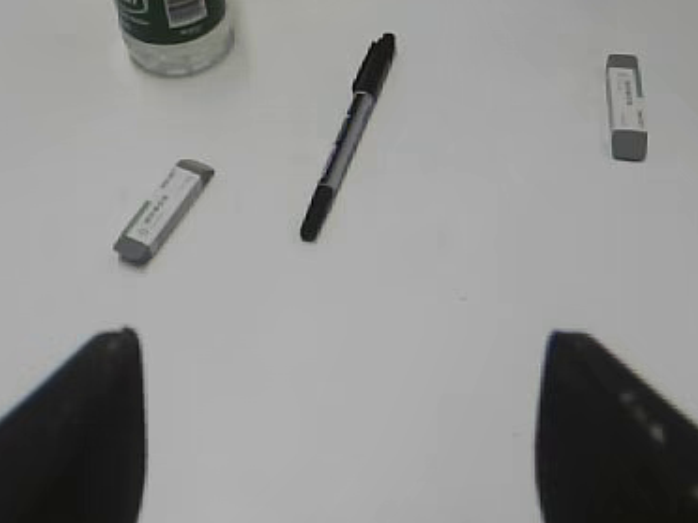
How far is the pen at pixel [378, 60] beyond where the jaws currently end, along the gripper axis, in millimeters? That'd be 371 mm.
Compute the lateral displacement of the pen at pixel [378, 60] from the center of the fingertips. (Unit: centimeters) Close to 2.7 cm to the right.
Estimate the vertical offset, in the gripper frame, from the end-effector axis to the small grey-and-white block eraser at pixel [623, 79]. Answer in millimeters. For the arm to point straight at the small grey-and-white block eraser at pixel [623, 79], its up/down shift in the end effector's frame is 63 mm down.
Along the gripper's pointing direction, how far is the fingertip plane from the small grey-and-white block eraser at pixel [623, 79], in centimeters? The small grey-and-white block eraser at pixel [623, 79]: 35.2 cm.
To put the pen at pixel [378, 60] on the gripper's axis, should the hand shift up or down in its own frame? To aim directly at the pen at pixel [378, 60], the end effector must shift, in its own frame, down.
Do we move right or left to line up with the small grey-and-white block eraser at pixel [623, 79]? Looks like right.
